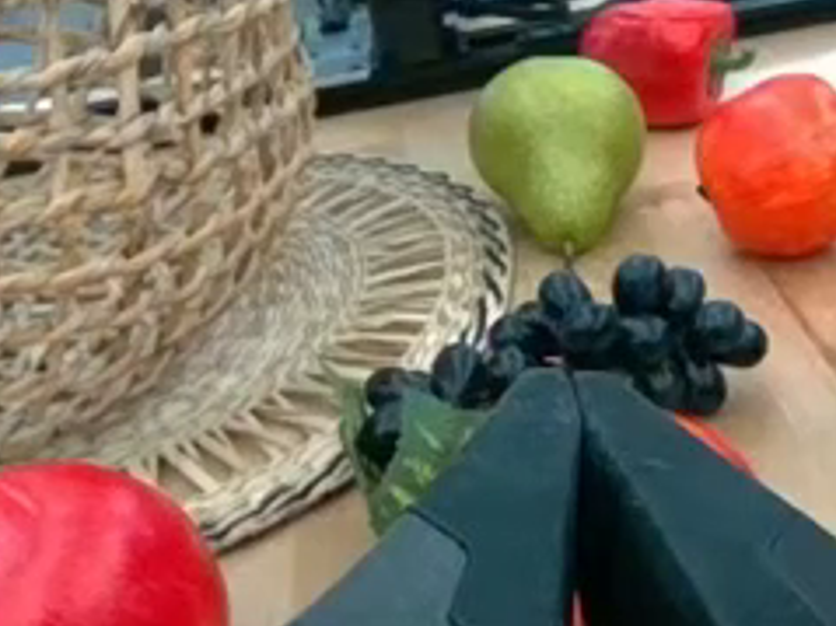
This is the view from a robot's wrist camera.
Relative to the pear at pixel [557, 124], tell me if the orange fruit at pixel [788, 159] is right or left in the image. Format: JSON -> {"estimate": "right"}
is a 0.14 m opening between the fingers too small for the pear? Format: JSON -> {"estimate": false}
